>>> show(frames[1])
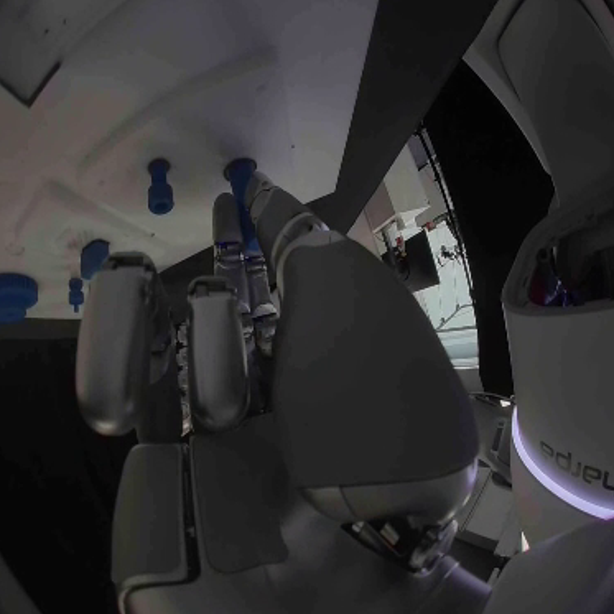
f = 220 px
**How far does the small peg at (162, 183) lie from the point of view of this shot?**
8.8 cm

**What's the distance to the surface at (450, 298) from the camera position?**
348.8 cm

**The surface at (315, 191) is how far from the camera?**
21.7 cm

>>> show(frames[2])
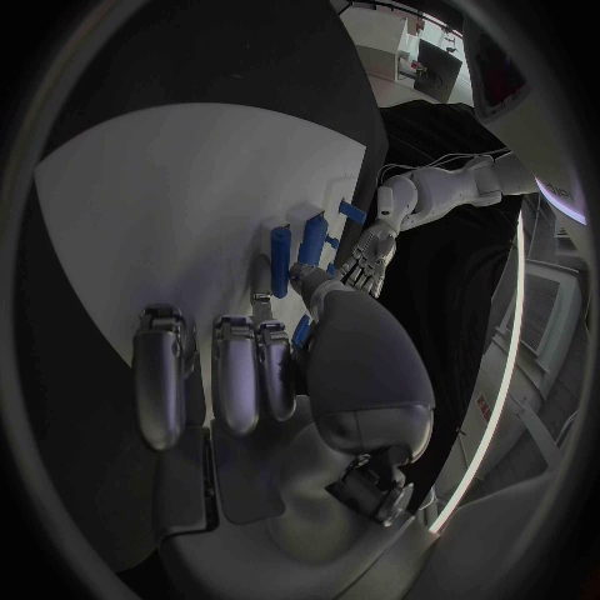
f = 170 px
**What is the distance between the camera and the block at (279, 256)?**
12.2 cm

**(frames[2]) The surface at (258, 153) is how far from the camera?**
8.8 cm

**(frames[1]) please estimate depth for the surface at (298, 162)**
15.6 cm

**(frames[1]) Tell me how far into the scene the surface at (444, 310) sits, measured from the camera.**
360.5 cm

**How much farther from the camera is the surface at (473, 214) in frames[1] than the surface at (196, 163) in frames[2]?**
93.1 cm

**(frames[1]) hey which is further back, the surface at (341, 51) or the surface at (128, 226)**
the surface at (128, 226)

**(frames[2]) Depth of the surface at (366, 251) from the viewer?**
40.0 cm

